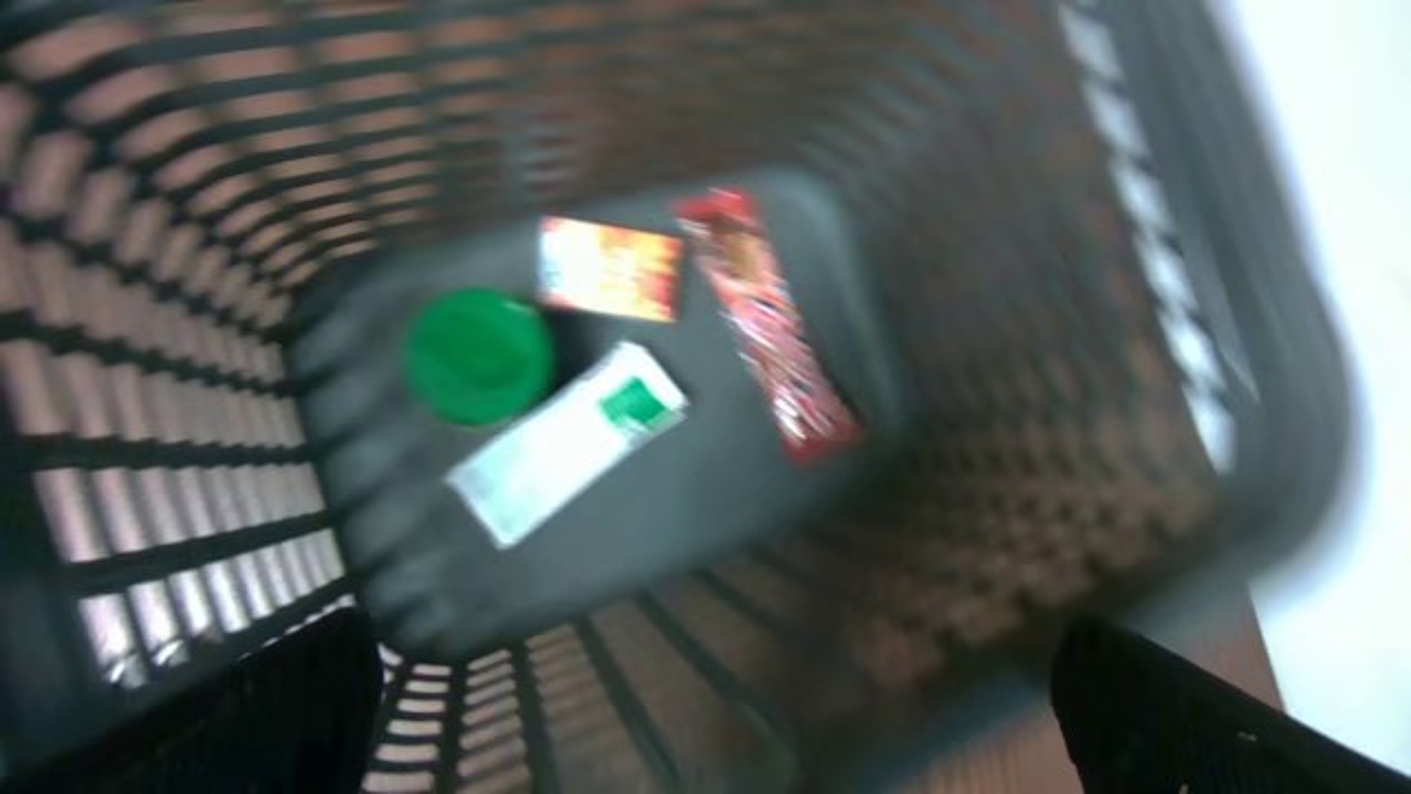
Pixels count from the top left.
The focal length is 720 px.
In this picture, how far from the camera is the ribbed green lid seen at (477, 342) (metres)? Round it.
0.34 metres
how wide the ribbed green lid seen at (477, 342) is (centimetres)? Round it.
7 centimetres
